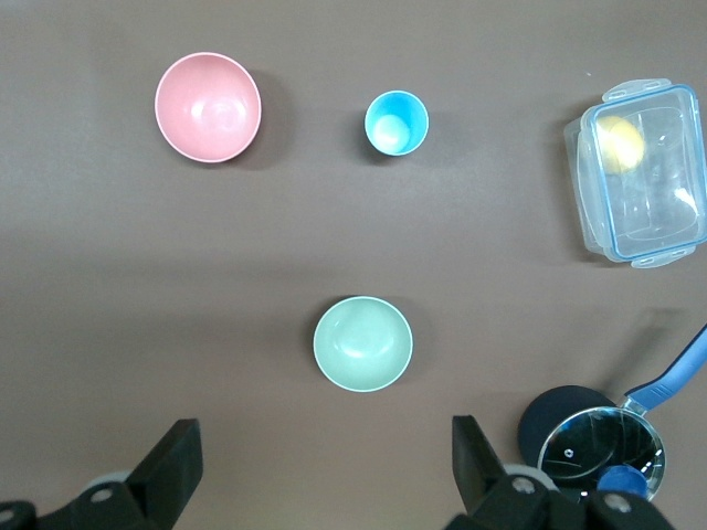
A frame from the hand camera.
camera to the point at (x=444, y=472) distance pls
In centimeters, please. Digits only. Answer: 66.2
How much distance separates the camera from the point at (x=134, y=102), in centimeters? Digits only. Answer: 58.7
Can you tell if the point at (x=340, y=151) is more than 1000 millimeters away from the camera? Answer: no
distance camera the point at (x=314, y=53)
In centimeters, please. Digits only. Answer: 57.8
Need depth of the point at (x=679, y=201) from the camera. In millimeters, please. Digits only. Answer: 562
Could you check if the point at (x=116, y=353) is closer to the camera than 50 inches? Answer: yes
